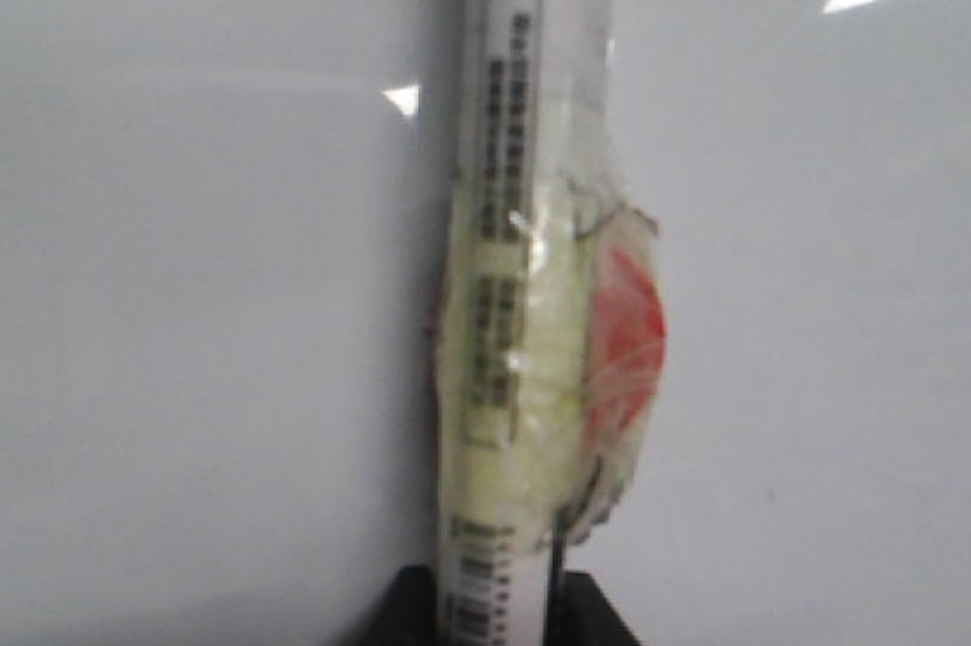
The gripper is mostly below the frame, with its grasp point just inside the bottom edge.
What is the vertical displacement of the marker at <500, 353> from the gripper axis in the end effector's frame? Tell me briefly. The marker at <500, 353> is 1.8 inches up.
